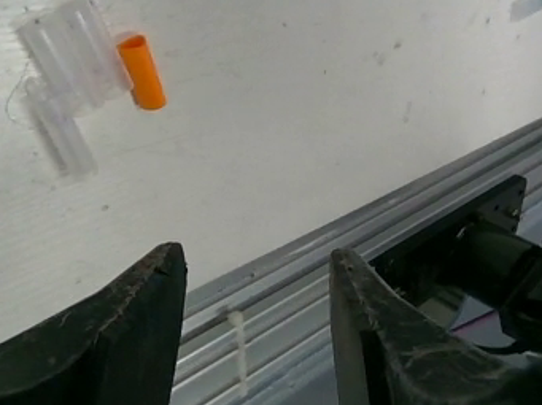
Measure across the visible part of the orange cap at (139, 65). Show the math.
Real span ≈ 3.1 cm
Edges: (130, 38), (153, 109)
Apparent span = sqrt((153 - 130)^2 + (109 - 38)^2) = 75 px
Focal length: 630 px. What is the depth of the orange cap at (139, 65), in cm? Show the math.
Depth = focal length * real span / apparent span = 630 * 3.1 / 75 = 26.0 cm
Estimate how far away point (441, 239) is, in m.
0.509
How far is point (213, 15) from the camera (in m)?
0.283
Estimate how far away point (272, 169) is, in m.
0.348
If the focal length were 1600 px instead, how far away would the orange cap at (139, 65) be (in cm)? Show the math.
Depth = focal length * real span / apparent span = 1600 * 3.1 / 75 = 66.1 cm
